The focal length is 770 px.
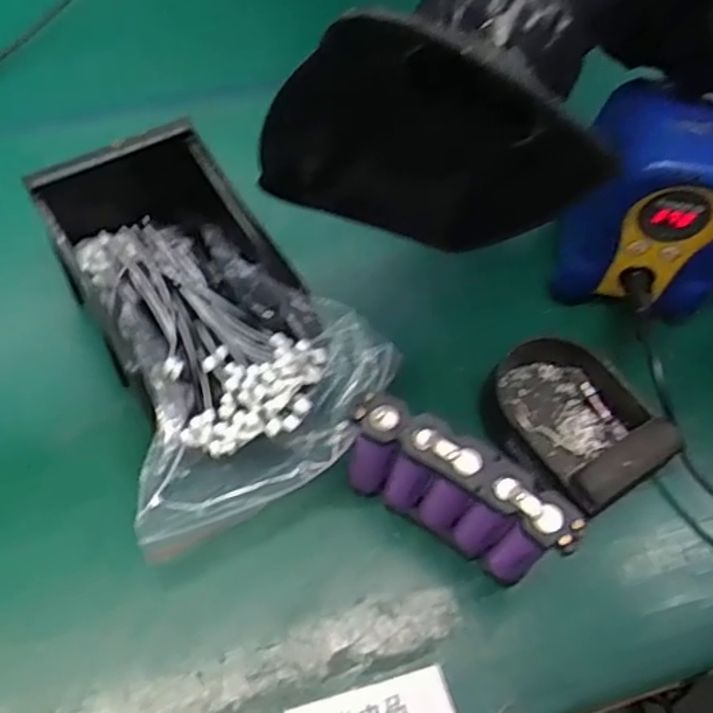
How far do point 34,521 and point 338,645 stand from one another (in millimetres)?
179

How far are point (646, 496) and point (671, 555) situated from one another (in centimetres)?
3.6

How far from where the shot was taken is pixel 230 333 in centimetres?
42.6

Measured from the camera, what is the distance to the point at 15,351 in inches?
17.68

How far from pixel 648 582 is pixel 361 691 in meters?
0.190

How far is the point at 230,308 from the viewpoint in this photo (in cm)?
44.5

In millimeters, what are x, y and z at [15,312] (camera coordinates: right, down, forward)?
(-211, -27, 463)

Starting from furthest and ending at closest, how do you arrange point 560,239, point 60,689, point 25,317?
point 560,239 → point 25,317 → point 60,689

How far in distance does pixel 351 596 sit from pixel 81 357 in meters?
0.210

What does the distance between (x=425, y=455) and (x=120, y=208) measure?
0.893 feet

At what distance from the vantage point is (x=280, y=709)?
0.368m

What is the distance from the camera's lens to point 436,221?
1.271ft

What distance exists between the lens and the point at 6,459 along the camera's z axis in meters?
0.424

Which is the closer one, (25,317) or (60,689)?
(60,689)

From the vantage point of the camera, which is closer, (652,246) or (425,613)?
(425,613)

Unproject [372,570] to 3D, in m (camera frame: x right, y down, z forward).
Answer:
(0.008, 0.115, 0.409)

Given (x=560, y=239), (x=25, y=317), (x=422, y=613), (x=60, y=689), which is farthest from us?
(x=560, y=239)

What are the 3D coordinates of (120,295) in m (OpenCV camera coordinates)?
(-0.139, -0.036, 0.445)

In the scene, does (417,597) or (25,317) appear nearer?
(417,597)

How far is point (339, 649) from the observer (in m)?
0.383

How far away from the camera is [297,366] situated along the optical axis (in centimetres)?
39.2

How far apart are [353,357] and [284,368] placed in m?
0.037

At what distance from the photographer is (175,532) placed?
352mm
